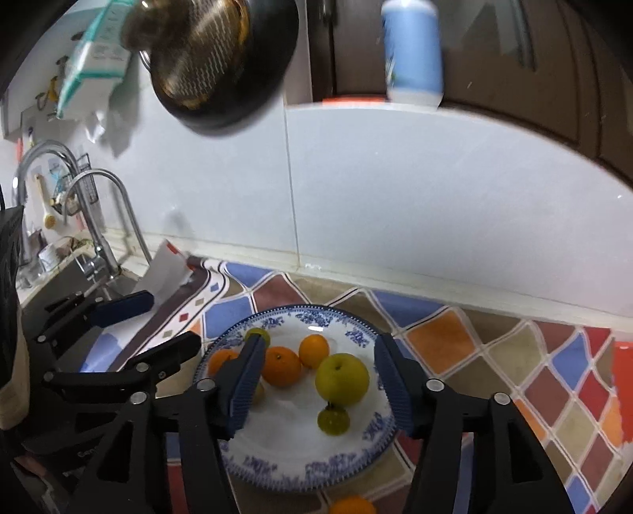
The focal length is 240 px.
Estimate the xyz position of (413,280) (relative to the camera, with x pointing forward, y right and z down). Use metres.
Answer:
(0.278, 0.112, 0.010)

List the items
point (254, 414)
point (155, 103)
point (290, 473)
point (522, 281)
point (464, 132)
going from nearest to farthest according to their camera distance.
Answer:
point (290, 473) → point (464, 132) → point (254, 414) → point (522, 281) → point (155, 103)

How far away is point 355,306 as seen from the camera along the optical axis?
28.7cm

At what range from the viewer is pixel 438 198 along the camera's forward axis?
21.6 centimetres

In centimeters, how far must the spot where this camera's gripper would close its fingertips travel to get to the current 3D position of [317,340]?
11.8

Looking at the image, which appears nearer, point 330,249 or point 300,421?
point 300,421

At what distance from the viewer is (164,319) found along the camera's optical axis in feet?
1.018

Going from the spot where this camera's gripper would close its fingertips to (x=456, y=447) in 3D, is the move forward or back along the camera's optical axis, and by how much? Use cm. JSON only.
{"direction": "back", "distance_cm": 8.3}

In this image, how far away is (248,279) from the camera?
0.336m

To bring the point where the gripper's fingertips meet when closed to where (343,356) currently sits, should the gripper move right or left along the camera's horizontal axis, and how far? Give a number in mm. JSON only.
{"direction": "right", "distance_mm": 20}

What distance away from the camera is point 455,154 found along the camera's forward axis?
0.184 metres

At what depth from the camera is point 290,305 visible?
12.13 inches

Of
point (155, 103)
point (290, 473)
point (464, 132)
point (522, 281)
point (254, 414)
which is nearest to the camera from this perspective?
point (290, 473)

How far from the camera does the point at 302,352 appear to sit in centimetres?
23.9

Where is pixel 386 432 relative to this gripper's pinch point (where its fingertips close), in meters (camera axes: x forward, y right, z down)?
(0.042, 0.056, 0.102)

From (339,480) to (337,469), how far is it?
0.035ft

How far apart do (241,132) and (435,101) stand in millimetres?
218

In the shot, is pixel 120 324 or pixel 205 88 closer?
pixel 205 88

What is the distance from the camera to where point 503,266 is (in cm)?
22.3

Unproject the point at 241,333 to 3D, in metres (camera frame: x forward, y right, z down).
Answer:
(0.277, -0.094, 0.074)

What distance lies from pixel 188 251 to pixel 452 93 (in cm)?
46.5

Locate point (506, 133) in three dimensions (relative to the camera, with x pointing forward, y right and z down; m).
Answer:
(0.149, 0.172, -0.128)

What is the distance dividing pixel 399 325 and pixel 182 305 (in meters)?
0.312

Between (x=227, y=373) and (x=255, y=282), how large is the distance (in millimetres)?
255

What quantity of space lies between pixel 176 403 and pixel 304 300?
25.4 cm

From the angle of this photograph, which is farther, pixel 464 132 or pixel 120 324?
pixel 120 324

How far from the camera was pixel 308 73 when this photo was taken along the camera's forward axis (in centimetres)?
22.8
